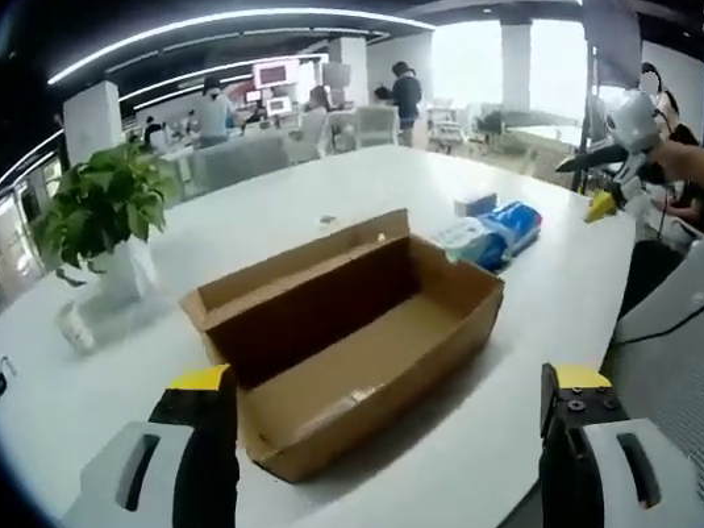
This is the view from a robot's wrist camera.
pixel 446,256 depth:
33 cm
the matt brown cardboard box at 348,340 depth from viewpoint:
34 cm
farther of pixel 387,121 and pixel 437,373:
pixel 387,121
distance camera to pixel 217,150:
103 cm
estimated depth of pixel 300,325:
32 cm
